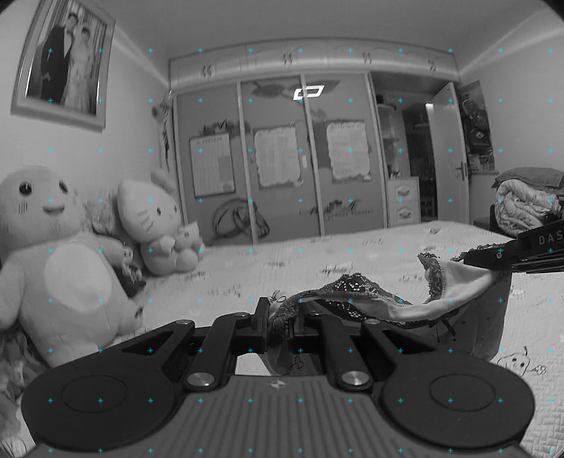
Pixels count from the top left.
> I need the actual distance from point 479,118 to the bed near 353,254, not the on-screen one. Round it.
Straight line: 8 feet.
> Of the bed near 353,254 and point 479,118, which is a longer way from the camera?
Point 479,118, I'd say.
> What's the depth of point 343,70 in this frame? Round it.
About 7 feet.
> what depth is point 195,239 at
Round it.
It's roughly 5 feet from the lens.
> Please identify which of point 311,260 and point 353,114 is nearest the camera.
point 311,260
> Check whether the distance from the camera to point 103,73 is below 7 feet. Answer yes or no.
Yes
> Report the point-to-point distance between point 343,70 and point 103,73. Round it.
Looks like 7 feet.
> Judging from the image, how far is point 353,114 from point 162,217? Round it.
Just about 7 feet.
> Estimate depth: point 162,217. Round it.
It's 4 feet away.
